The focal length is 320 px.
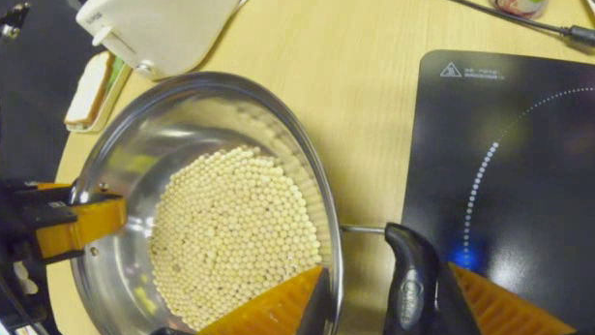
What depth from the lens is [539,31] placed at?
201 mm

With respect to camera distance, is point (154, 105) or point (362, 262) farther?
point (154, 105)

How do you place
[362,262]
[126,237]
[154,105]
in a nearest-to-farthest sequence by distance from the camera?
[362,262] → [154,105] → [126,237]

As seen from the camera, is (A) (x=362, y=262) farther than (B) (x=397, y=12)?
No

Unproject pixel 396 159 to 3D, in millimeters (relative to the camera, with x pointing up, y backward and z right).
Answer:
(7, -219, 71)

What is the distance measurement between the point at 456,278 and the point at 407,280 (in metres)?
0.022

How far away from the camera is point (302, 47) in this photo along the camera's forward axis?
0.303 m

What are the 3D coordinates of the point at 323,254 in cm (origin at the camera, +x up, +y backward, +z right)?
(-6.3, -19.3, 1.5)

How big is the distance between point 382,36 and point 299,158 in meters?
0.173

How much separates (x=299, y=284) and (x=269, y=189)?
110 millimetres

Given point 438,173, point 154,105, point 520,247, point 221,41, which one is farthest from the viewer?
point 221,41

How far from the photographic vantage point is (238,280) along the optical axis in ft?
0.721

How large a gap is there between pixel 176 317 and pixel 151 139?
6.77 inches

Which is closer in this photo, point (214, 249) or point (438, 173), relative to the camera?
point (438, 173)

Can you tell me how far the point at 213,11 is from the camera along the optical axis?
329 mm

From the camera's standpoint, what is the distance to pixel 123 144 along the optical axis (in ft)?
0.800

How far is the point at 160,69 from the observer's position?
334mm

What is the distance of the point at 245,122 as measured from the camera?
0.728 ft

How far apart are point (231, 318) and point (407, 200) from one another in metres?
0.120

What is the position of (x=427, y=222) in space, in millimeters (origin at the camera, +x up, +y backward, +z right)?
(-36, -160, 70)

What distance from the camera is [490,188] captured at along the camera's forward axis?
0.484 feet

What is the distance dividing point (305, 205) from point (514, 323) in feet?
0.525

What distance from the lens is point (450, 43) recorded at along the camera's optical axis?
237 millimetres
